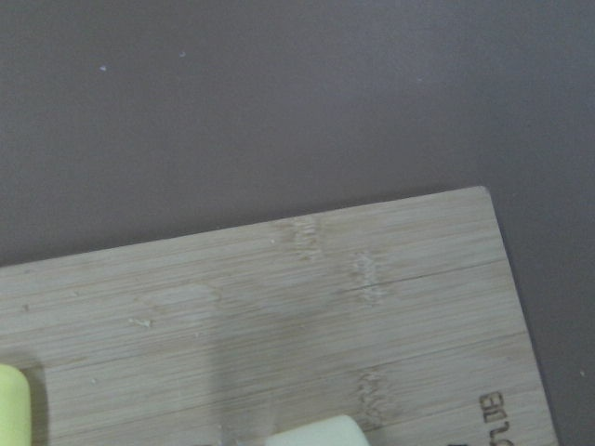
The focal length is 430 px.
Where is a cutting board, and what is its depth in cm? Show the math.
Position in the image: (375, 313)
Endpoints: (34, 394), (522, 314)
Size in pixels = √((522 − 34)² + (394 − 314)²) = 495 px
Real size ≈ 19.4 cm
Depth = focal length × real size / size in pixels = 430 × 19.4 / 495 = 16.9 cm
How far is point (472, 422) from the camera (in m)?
0.17
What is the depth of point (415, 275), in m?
0.18
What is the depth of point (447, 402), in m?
0.17
